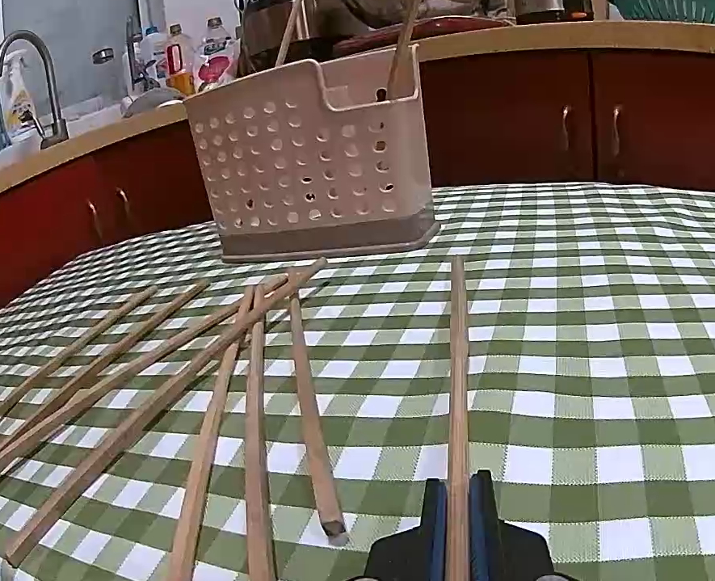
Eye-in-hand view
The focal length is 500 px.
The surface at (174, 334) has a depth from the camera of 12.1 inches.
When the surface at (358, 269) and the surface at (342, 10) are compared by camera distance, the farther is the surface at (342, 10).
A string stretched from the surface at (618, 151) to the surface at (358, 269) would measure 18.6 inches.
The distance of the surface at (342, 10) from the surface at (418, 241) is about 39.5 inches.
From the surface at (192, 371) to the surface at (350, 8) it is 40.8 inches.
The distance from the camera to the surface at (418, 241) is 13.8 inches.
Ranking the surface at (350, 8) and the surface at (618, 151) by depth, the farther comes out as the surface at (350, 8).
